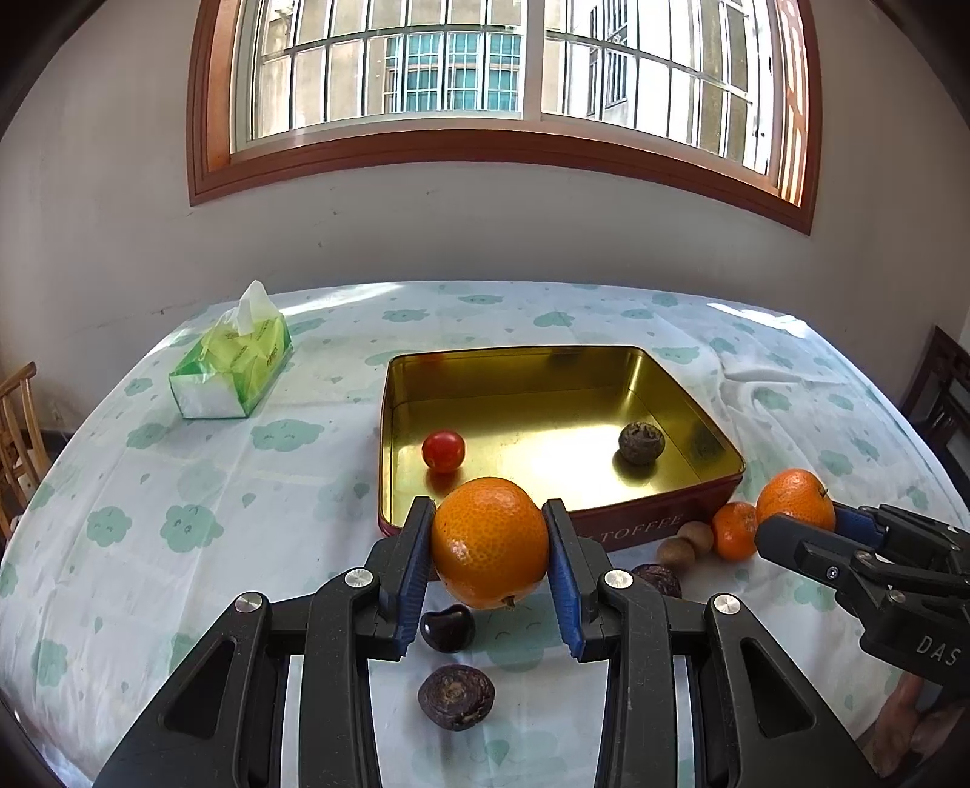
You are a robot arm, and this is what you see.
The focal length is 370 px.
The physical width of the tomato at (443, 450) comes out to 3 centimetres.
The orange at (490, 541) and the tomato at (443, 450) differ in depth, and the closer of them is the orange.
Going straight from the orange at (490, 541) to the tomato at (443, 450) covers 16 centimetres.
